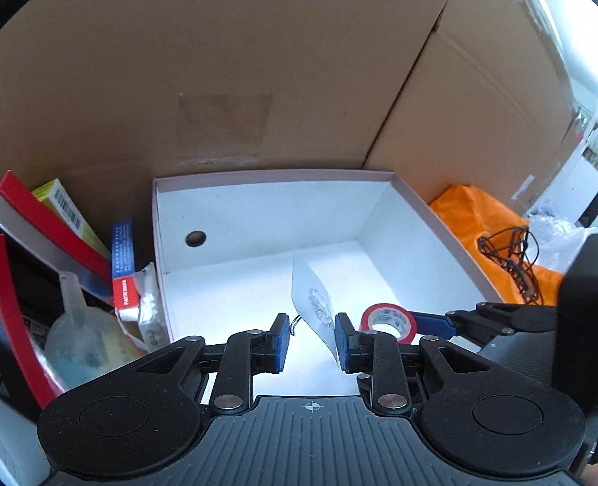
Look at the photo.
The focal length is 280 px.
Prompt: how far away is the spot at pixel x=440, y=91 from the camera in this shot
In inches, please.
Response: Somewhere near 9.4 in.

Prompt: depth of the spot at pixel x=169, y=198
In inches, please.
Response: That's 8.0 in.

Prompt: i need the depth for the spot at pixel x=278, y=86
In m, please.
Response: About 0.178 m.

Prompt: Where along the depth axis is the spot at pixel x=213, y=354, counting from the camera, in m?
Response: That's 0.087 m.

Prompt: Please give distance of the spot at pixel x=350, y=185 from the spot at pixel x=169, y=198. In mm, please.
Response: Roughly 184 mm in a straight line.

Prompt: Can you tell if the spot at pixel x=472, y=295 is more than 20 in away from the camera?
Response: no

